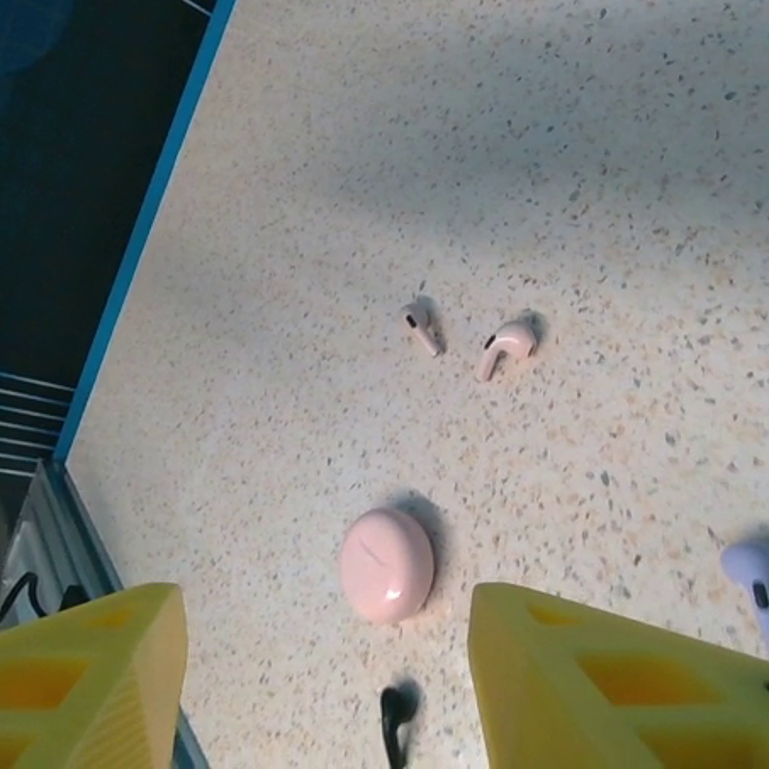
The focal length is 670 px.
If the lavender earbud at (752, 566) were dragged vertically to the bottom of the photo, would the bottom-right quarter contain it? Yes
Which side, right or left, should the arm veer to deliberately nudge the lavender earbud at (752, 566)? Right
